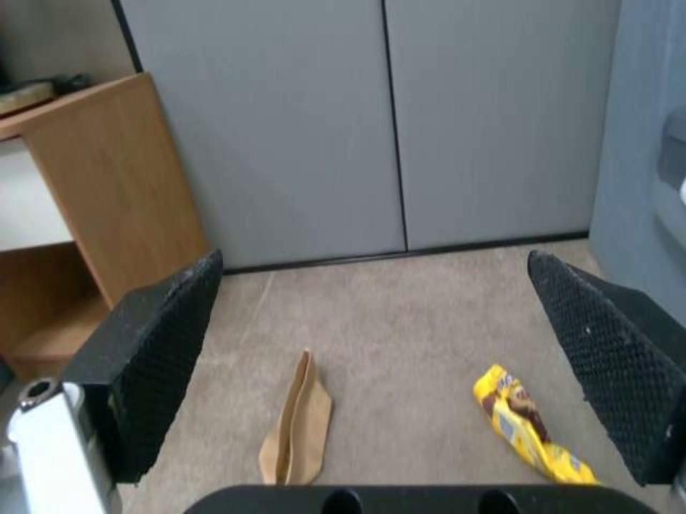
deeper object, the grey wall panels at [286, 129] vs the yellow snack packet at [529, 425] ... The grey wall panels.
range delta the floor at [400, 335] minus the flat brown paper bag at [296, 429] ... 11.7 cm.
nearer item, the point at [246, 255] vs the point at [290, 130] ... The point at [290, 130].
the point at [419, 306] z-depth ... 73.3 cm.
depth difference (the point at [449, 299] farther than the point at [241, 429]) ... 9.9 cm.
depth at the point at [357, 151] ... 77.8 cm.
the point at [392, 297] z-depth ... 77.8 cm.
